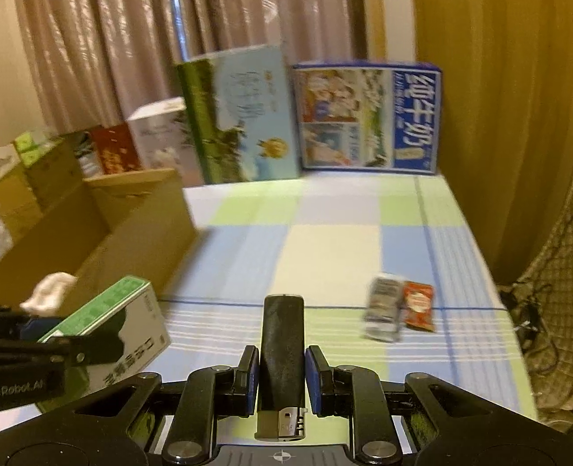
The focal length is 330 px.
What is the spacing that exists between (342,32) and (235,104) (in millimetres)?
988

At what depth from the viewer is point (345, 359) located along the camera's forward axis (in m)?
0.335

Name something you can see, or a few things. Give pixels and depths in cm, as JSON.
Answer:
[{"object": "black lighter", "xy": [282, 344], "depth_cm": 14.1}]

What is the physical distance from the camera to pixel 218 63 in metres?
0.541

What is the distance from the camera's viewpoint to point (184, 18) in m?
1.233

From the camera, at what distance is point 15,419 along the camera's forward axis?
0.894 ft

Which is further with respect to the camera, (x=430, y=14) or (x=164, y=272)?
(x=430, y=14)

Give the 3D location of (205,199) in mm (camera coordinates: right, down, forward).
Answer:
(-163, -69, 659)

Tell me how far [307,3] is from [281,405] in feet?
5.117

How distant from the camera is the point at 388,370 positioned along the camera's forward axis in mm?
316

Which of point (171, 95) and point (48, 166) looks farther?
point (171, 95)

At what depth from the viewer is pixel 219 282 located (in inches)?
17.99

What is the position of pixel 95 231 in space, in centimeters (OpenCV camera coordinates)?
(-36.2, -1.3, 56.2)

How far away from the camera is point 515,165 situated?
0.692m

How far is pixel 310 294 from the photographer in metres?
0.420

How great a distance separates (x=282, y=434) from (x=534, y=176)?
91.4 centimetres

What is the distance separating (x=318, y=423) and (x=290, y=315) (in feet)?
0.615

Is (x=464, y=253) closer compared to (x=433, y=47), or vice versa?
(x=464, y=253)
